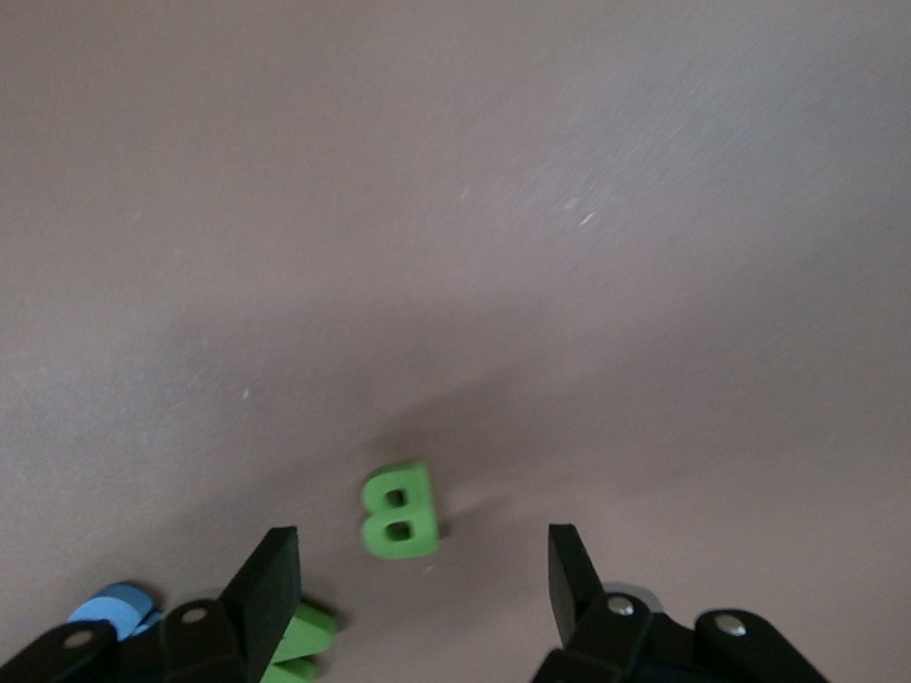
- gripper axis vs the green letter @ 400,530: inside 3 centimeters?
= yes
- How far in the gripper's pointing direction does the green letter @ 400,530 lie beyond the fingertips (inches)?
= 1.1
